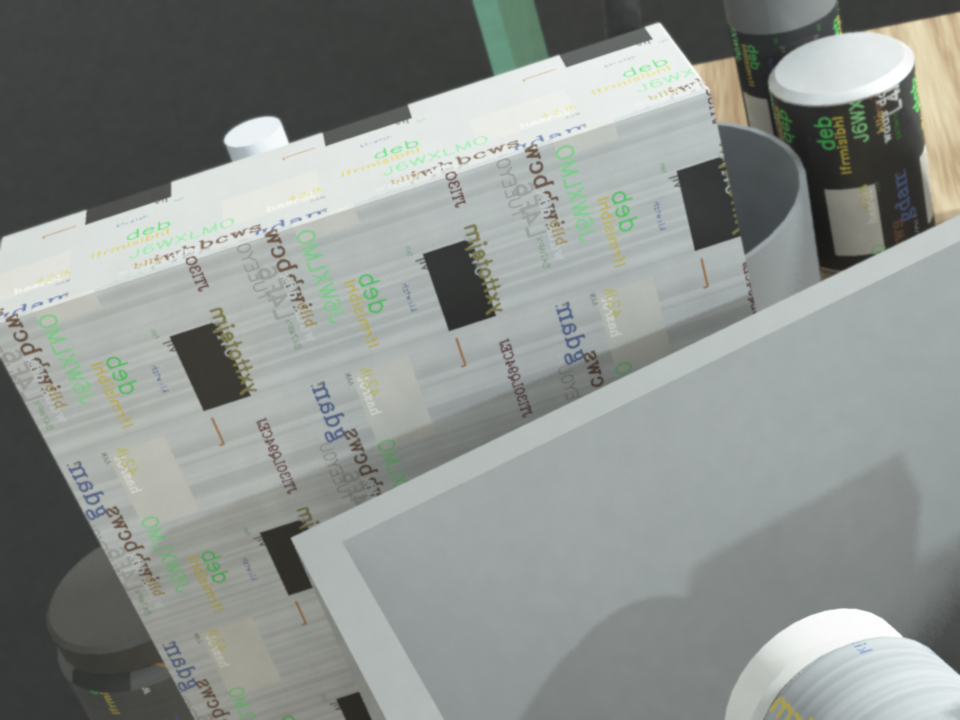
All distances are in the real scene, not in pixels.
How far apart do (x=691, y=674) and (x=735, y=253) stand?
135 mm

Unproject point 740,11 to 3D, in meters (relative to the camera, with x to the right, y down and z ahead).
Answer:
(0.141, -0.188, 0.865)

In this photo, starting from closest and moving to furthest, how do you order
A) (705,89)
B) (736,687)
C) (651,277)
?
1. (736,687)
2. (705,89)
3. (651,277)

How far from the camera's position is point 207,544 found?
0.512 meters

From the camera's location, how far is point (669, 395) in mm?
457

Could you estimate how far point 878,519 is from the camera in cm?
51.2

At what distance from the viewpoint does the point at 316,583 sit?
425 millimetres

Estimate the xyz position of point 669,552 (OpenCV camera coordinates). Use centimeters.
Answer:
(5.7, 5.8, 48.4)

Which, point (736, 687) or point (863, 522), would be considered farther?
point (863, 522)

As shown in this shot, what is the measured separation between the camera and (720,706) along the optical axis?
523 millimetres

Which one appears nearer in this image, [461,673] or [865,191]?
[461,673]

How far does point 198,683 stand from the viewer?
1.777 ft

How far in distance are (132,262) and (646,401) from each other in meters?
0.154

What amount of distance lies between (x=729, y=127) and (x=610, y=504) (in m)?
0.413

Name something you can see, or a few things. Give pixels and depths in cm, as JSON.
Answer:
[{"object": "can", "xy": [856, 143], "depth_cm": 81.1}]

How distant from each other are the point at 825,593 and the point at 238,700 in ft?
0.659

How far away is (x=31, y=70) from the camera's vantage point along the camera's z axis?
164.53 inches

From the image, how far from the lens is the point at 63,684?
84.60 inches
